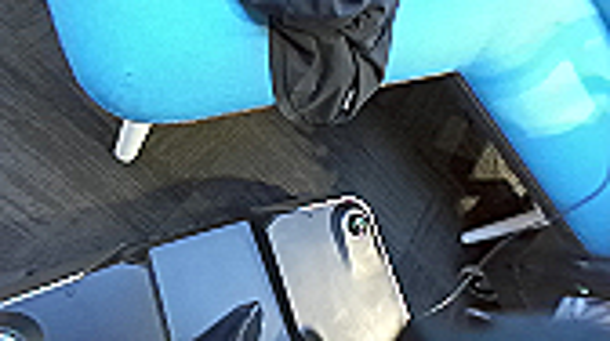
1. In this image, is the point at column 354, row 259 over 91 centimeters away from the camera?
no
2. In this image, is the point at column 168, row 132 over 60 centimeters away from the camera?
yes
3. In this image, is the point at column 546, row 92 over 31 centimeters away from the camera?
yes
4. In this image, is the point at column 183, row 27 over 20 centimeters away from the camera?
yes
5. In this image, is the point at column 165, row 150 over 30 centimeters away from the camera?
yes
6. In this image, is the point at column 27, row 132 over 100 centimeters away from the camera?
no
